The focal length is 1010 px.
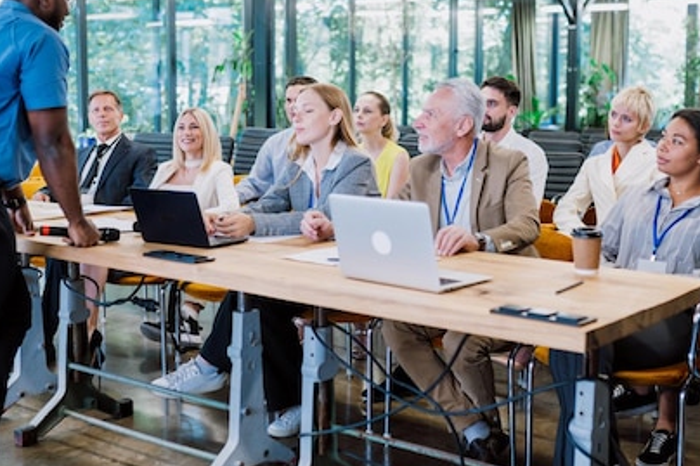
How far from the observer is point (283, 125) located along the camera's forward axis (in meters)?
11.0

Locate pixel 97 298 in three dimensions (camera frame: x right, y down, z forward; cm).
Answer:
(-118, 31, 477)

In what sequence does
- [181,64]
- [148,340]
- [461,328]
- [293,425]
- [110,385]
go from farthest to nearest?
[181,64]
[148,340]
[110,385]
[293,425]
[461,328]

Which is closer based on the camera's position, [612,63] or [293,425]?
[293,425]

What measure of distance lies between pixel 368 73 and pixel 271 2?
4.20 m

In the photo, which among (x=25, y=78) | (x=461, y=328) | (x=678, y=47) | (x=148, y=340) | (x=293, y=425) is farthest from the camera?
(x=678, y=47)

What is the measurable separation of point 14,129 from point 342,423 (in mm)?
1643

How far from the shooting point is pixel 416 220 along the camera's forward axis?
2363mm

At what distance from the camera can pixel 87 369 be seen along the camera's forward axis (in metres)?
3.70

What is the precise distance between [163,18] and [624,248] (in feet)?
30.8

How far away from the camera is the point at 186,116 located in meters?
4.65

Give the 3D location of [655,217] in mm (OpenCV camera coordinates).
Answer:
(1015, -52, 3347)

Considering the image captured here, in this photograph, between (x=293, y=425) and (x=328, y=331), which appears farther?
(x=293, y=425)

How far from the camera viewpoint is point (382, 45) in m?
14.2

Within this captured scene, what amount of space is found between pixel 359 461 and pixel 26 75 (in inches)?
64.2

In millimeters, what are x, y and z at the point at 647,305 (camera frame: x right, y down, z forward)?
(683, 167, 2321)

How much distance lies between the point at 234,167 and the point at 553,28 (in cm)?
1091

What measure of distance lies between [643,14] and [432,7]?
4873 mm

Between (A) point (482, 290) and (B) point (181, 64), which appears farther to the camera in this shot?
(B) point (181, 64)

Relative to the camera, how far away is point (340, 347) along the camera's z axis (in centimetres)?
502

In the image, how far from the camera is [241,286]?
106 inches

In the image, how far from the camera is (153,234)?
10.4 ft

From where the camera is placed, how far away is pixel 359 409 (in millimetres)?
4010
